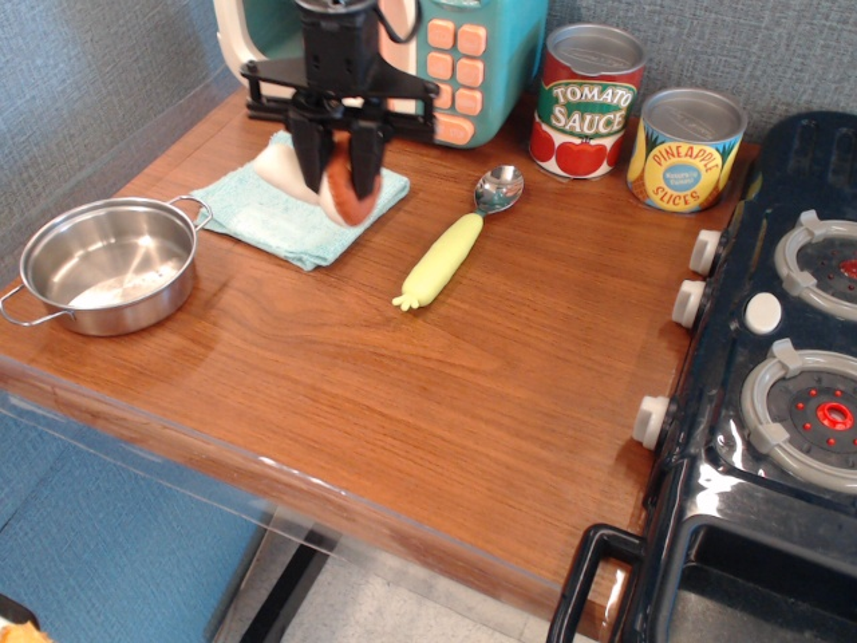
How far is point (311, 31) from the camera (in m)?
0.384
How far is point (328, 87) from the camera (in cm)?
40.5
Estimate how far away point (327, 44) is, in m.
0.388
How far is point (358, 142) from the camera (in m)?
0.422
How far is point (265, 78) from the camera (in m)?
0.411
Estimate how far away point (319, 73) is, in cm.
39.9
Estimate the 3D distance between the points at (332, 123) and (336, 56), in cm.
4.3
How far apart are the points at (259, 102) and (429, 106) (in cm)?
9.0
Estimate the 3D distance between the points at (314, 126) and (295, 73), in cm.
2.8
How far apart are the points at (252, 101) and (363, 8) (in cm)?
8.9
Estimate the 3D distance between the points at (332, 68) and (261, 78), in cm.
4.1
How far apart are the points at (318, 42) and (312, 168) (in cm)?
7.3
